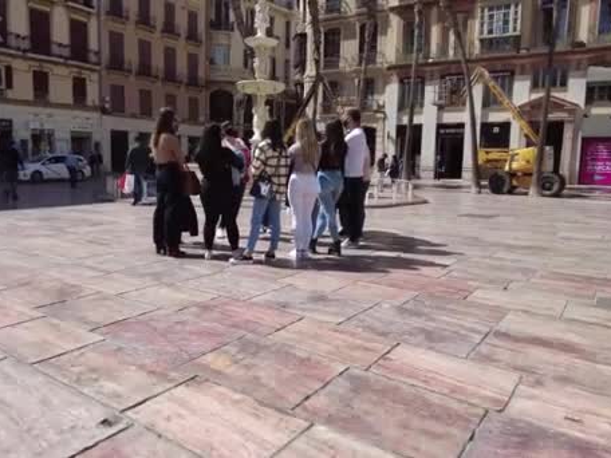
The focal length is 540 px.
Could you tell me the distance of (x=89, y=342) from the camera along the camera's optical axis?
3467 millimetres

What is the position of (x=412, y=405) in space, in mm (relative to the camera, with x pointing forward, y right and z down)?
(2796, 540, 899)

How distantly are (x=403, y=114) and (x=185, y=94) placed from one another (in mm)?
17822

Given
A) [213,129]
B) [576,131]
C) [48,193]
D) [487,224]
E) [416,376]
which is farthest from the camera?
[576,131]

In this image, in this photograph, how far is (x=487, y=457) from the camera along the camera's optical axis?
237 cm

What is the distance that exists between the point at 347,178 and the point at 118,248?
312cm

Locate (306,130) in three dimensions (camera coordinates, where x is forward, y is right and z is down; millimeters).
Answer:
(5885, 3, -1069)

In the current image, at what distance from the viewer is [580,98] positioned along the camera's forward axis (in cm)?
2713

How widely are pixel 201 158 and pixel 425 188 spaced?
19.9 meters

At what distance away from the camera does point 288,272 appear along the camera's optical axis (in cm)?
567

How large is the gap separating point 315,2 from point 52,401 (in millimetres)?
21058

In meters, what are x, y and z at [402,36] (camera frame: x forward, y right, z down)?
(31.61, 5.58, -11.10)

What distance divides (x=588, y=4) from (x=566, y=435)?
2958 centimetres

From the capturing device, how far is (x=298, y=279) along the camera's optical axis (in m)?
5.38

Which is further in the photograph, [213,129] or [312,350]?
[213,129]

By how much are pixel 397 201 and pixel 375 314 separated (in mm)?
10866

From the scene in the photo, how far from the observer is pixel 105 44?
35.2 metres

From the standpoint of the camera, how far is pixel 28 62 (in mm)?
30426

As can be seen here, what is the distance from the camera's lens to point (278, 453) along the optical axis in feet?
7.60

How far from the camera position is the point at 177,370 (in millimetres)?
3091

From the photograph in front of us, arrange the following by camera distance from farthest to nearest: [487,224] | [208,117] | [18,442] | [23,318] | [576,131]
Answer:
[208,117] → [576,131] → [487,224] → [23,318] → [18,442]

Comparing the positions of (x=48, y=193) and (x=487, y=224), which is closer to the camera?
(x=487, y=224)

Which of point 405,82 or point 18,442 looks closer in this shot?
point 18,442
